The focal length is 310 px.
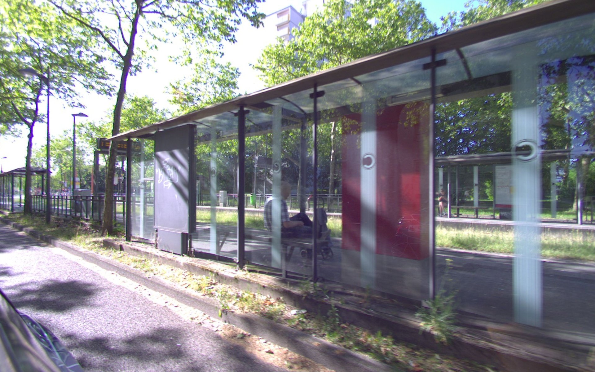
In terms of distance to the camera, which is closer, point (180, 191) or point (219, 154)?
point (219, 154)

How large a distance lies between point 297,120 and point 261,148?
30620 mm

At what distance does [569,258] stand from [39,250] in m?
12.4

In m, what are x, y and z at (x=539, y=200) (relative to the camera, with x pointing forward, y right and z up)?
(2.26, 1.80, -0.11)

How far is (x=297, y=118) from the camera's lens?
17.3 ft

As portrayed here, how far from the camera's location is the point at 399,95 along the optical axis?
3.09 metres

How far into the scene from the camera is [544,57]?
226 cm

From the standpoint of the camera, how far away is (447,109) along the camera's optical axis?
8.87 ft

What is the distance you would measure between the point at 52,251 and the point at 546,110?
9.86m

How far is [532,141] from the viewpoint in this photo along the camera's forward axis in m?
2.30

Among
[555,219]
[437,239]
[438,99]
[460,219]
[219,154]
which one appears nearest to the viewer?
[555,219]

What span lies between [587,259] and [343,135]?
6.29 meters

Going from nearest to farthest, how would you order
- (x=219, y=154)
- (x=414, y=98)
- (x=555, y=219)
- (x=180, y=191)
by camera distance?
1. (x=555, y=219)
2. (x=414, y=98)
3. (x=219, y=154)
4. (x=180, y=191)

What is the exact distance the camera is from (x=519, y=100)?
2299 mm

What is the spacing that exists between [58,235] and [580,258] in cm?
1320

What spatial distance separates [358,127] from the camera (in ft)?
11.2

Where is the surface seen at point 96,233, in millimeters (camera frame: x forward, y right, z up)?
(9245, -5882, -1405)

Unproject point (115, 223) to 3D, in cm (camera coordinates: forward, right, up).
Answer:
(915, -524, -110)

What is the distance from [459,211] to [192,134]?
1271 cm

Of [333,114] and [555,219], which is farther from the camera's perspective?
[333,114]

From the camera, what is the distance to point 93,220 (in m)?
11.0

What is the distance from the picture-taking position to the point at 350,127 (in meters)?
3.51

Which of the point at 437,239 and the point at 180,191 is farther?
the point at 437,239
